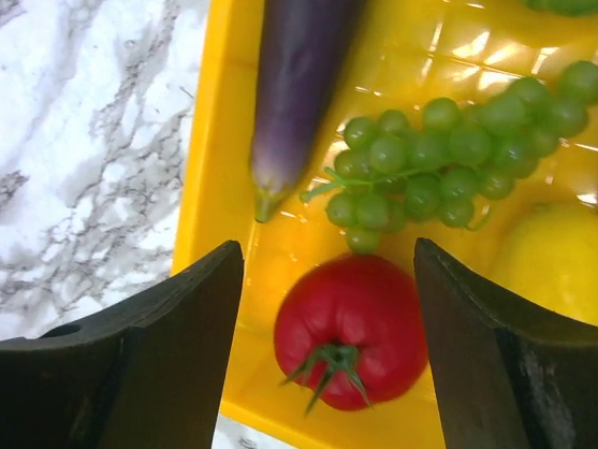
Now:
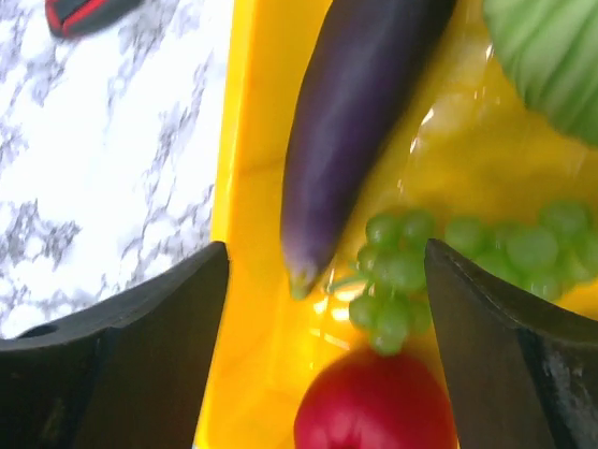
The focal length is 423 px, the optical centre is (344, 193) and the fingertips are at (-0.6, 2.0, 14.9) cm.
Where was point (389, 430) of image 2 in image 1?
[369, 319]
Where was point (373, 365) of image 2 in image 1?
[350, 261]
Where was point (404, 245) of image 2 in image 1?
[382, 140]
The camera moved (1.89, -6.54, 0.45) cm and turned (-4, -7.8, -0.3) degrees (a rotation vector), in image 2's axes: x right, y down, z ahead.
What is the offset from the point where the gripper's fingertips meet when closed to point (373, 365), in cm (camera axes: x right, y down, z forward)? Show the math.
In image 1: (350, 261)
Lens distortion: small
Corrected for the turn = (350, 261) rotated by (4, 7.8, 0.3) degrees = (408, 232)
Disparity in y = 232 − 365 = -133 px
Pixels from centre = 232 − 193 = 39 px
Depth = (focal length × move down − pixels from centre × move ahead) ÷ disparity = (423 × (-6.54) − 39 × 0.45) ÷ (-133) = (-2766.42 − 17.55) ÷ (-133) = -2783.97 ÷ (-133) = 20.9 cm
Right of the camera = (x − centre x) × depth ÷ focal length = (373 − 344) × 20.9 ÷ 423 = 1.4 cm
Down from the camera = (y − centre y) × depth ÷ focal length = (365 − 193) × 20.9 ÷ 423 = 8.5 cm
Offset = (right, down, depth) − fingertips = (1.4, 8.5, 20.9) − (-0.6, 2.0, 14.9) = (2.0, 6.5, 6.0) cm
Between the fingers? no
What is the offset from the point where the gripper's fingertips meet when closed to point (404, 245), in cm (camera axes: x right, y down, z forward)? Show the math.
In image 1: (382, 140)
Lens distortion: small
Corrected for the turn = (382, 140) rotated by (4, 7.8, 0.3) degrees = (442, 108)
Disparity in y = 108 − 245 = -137 px
Pixels from centre = 108 − 193 = -85 px
Depth = (focal length × move down − pixels from centre × move ahead) ÷ disparity = (423 × (-6.54) − (-85) × 0.45) ÷ (-137) = (-2766.42 − (-38.25)) ÷ (-137) = -2728.17 ÷ (-137) = 19.9 cm
Right of the camera = (x − centre x) × depth ÷ focal length = (404 − 344) × 19.9 ÷ 423 = 2.8 cm
Down from the camera = (y − centre y) × depth ÷ focal length = (245 − 193) × 19.9 ÷ 423 = 2.4 cm
Offset = (right, down, depth) − fingertips = (2.8, 2.4, 19.9) − (-0.6, 2.0, 14.9) = (3.4, 0.4, 5.0) cm
Between the fingers? no
